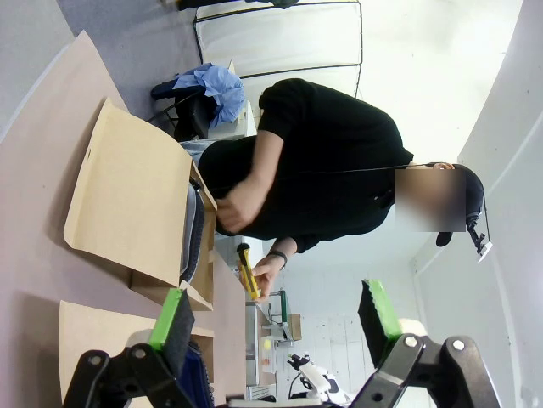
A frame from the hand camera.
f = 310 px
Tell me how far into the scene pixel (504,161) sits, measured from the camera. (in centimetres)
234.7
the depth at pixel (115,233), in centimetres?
35.4
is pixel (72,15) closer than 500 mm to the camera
no
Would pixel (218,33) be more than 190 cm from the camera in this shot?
yes
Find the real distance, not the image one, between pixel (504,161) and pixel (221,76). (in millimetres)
2666
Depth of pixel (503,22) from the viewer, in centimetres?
188.2
